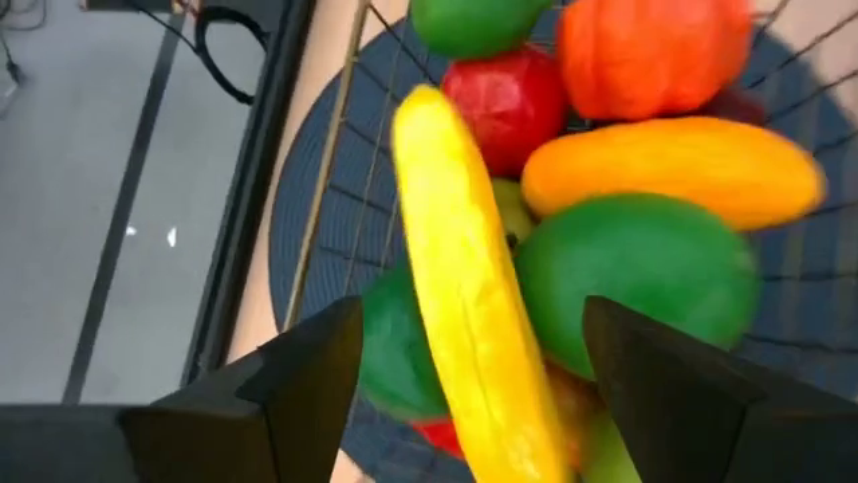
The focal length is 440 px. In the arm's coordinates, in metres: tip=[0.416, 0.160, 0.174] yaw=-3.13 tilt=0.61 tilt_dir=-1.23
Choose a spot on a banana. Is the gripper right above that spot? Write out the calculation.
Banana: at (471, 309)
Going straight down, the gripper lands at: (486, 326)
Offset right in the picture ~ -0.005 m
Offset up in the picture ~ 0.005 m
Picture right, in the arm's axes = (cos(yaw), sin(yaw)) = (cos(-3.13), sin(-3.13)) = (-1.000, -0.012)
Picture up, in the arm's axes = (-sin(yaw), cos(yaw)) = (0.012, -1.000)
Move = offset right * picture right + offset up * picture up = -0.005 * (-1.000, -0.012) + 0.005 * (0.012, -1.000) = (0.005, -0.005) m
Goal = tip + move = (0.416, 0.160) + (0.005, -0.005) = (0.421, 0.155) m
Distance to move = sqrt(0.005**2 + (-0.005)**2) = 0.007 m
Lined up (within 0.02 m)? 0.007 < 0.02, so yes
